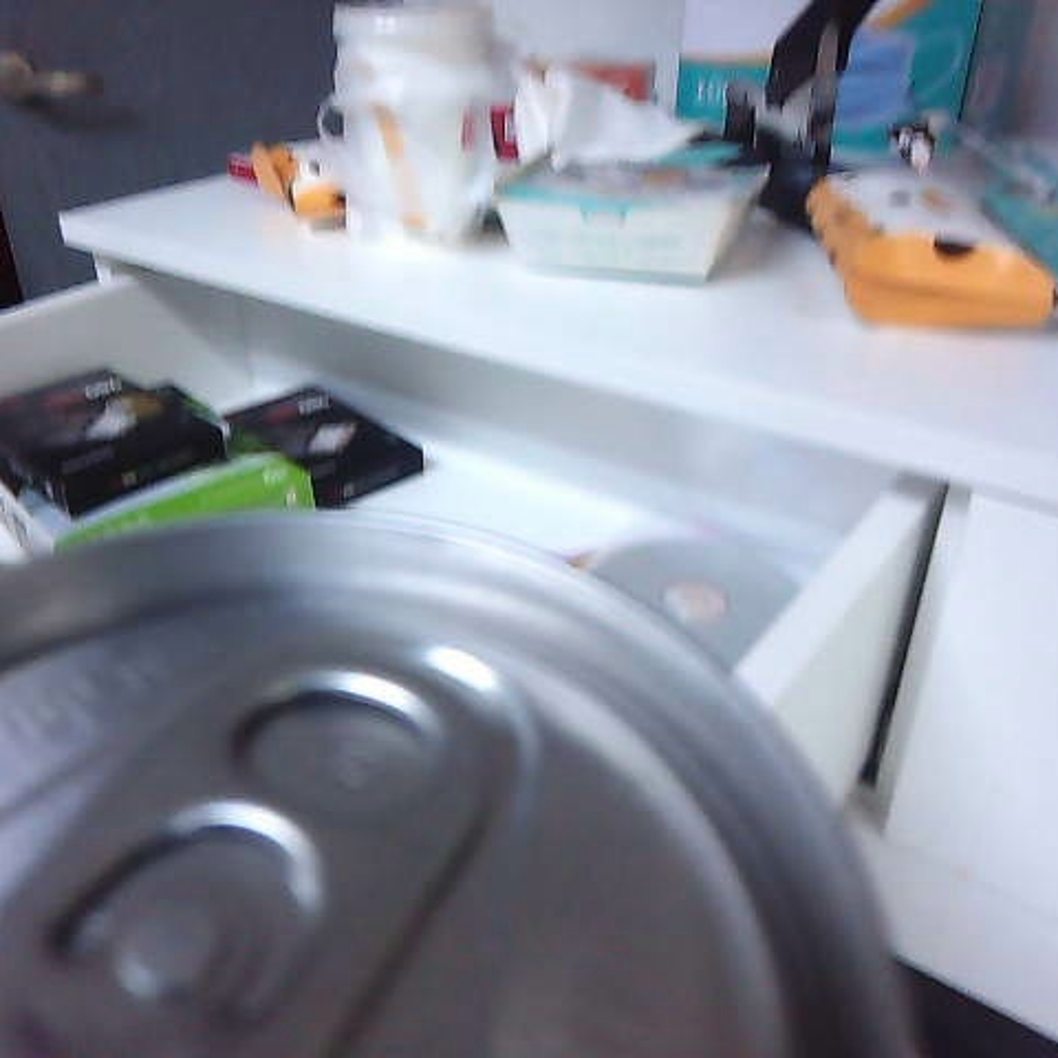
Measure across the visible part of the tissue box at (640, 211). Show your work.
Real span ≈ 13.1 cm
Endpoints: (498, 201), (742, 219)
Apparent span = √((742 − 498)² + (219 − 201)²) = 245 px
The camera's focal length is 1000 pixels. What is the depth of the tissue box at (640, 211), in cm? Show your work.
Distance from the camera = focal length × real span ÷ apparent span = 1000 × 13.1 ÷ 245 = 53.5 cm
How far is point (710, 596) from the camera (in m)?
0.545
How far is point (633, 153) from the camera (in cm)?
75.2
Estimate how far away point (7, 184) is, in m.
1.383
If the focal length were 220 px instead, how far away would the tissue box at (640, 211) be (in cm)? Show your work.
Distance from the camera = focal length × real span ÷ apparent span = 220 × 13.1 ÷ 245 = 11.8 cm
